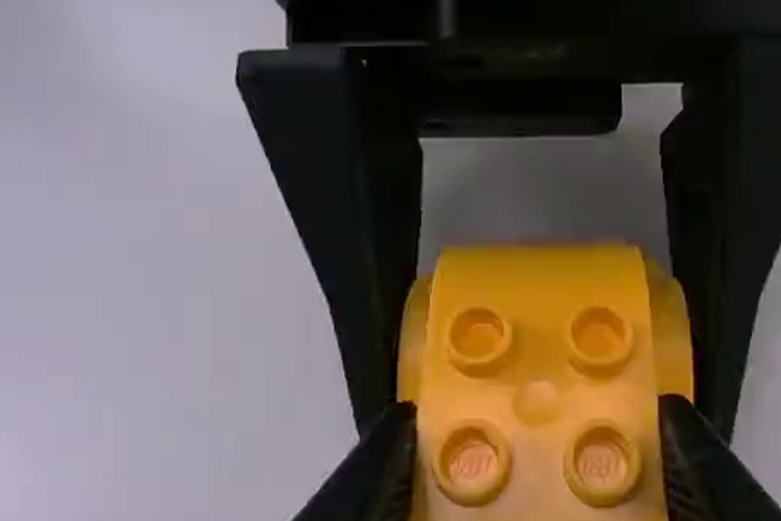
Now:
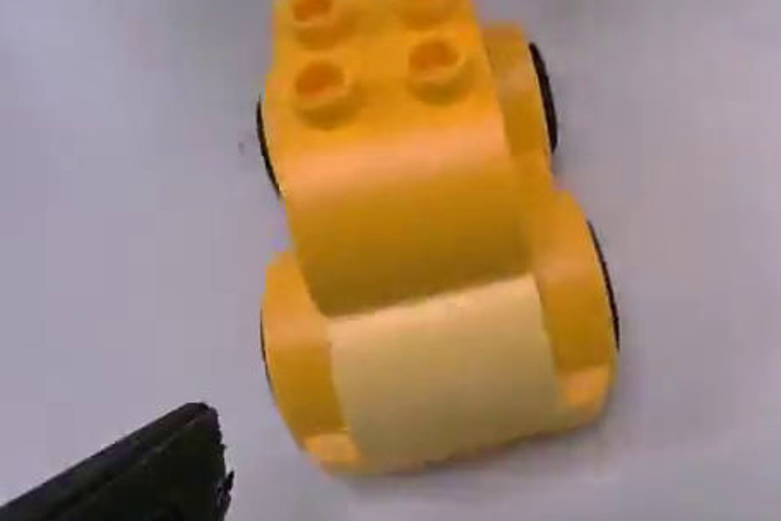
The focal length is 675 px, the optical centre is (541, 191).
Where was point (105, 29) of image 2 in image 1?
[246, 146]
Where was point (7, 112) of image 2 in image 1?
[143, 223]
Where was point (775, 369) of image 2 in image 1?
out of view
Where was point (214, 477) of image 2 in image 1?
on the gripper
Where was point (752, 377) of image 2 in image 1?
out of view
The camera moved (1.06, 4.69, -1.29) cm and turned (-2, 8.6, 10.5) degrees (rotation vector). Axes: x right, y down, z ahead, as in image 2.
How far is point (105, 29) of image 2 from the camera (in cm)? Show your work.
Match in image 1: (246, 146)
Lens distortion: small
Corrected for the turn = (246, 146) rotated by (2, -8.6, -10.5) degrees = (110, 187)
Shift in y = 187 − 29 = 158 px
Pixels from centre = 187 − 191 = -4 px
Depth = (focal length × move down − pixels from centre × move ahead) ÷ shift = (675 × 4.69 − (-4) × (-1.29)) ÷ 158 = (3165.75 − 5.16) ÷ 158 = 3160.59 ÷ 158 = 20.0 cm
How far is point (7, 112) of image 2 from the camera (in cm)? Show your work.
Match in image 1: (143, 223)
Lens distortion: too large to triangulate
Depth by eye ≈ 18.1 cm
